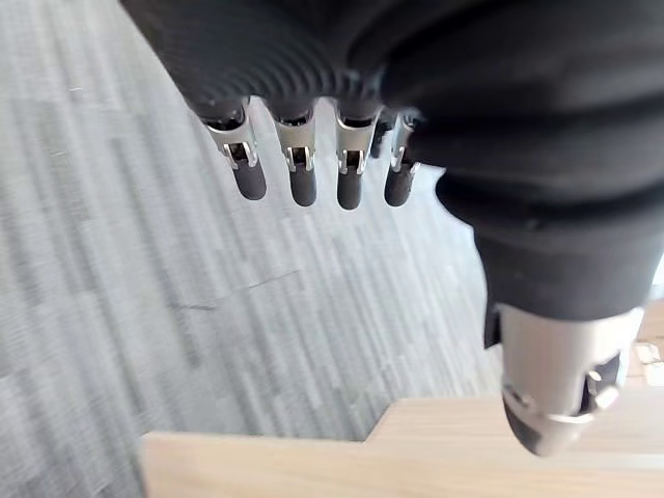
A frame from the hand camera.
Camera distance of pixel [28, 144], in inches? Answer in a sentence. From where the picture was taken, pixel [28, 144] is about 21.4 in away.
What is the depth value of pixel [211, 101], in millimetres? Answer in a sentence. The depth of pixel [211, 101] is 75 mm.
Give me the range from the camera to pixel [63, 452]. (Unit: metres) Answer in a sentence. From the lens, pixel [63, 452] is about 0.475 m away.
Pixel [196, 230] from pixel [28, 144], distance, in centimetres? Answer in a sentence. The 3D distance between pixel [196, 230] and pixel [28, 144] comes to 32.2 cm.
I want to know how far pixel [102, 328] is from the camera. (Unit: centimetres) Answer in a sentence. From the viewpoint of this photo, pixel [102, 328] is 56.1 cm away.
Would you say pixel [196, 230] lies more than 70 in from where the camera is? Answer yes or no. no
